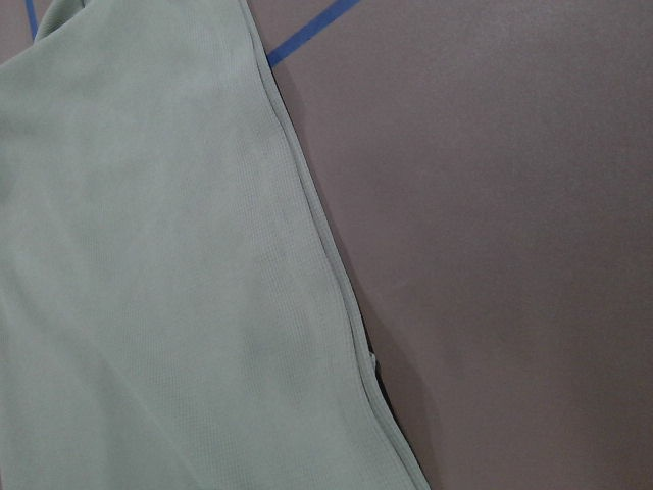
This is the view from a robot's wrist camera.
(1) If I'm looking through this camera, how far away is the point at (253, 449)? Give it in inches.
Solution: It's roughly 10.6 inches from the lens.
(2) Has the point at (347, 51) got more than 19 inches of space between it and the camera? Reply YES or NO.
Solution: NO
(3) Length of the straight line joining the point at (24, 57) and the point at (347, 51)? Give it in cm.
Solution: Roughly 33.8 centimeters.
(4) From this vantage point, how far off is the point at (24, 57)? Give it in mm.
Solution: 430 millimeters or so.
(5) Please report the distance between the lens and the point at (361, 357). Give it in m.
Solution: Roughly 0.242 meters from the viewpoint.
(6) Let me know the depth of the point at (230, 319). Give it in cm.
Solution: Approximately 28.6 centimeters.
